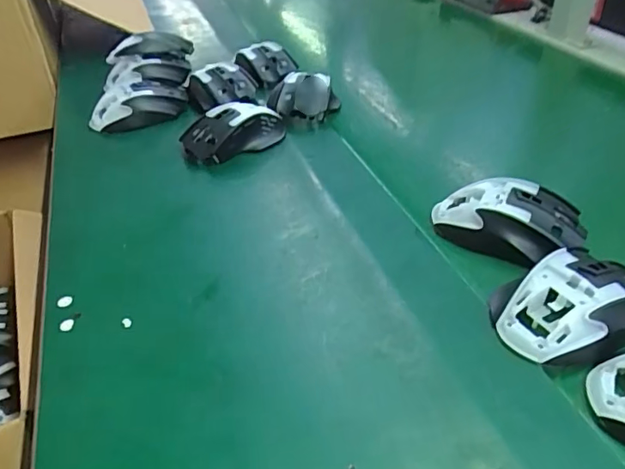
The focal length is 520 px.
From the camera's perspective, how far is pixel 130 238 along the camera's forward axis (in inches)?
17.85

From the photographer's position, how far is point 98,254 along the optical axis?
0.436m

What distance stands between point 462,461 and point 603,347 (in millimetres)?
114

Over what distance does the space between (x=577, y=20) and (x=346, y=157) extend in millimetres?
429

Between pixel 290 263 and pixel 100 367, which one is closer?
pixel 100 367

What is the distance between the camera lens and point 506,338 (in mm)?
335

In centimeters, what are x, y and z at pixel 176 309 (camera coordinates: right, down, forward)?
(-10.0, 5.5, 38.3)

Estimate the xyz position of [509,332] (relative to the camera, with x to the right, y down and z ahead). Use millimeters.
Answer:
(126, 63, 335)

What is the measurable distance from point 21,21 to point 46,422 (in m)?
0.605

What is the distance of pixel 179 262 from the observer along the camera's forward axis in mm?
423

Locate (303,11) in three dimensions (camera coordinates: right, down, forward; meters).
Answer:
(-0.019, -0.478, 1.121)

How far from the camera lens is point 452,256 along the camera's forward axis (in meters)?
0.410

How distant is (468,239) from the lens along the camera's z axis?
0.413m

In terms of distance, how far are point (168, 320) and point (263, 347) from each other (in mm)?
78

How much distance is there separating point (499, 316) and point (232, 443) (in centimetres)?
18.7

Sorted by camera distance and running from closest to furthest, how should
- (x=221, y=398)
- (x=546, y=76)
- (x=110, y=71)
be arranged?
(x=221, y=398)
(x=110, y=71)
(x=546, y=76)

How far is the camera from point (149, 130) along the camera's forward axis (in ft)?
1.913

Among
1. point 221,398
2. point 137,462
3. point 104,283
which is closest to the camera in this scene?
point 137,462

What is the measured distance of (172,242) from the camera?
1.445 feet

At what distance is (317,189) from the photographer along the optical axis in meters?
0.481

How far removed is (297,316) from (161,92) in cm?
36.2

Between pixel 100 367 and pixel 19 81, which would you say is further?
pixel 19 81
